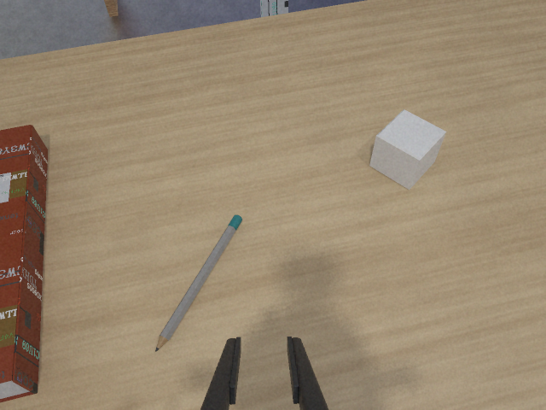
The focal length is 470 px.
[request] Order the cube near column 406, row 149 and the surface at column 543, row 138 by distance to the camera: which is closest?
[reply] the cube near column 406, row 149
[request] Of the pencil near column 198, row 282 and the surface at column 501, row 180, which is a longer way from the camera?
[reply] the surface at column 501, row 180
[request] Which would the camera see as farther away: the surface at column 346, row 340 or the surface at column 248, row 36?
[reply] the surface at column 248, row 36
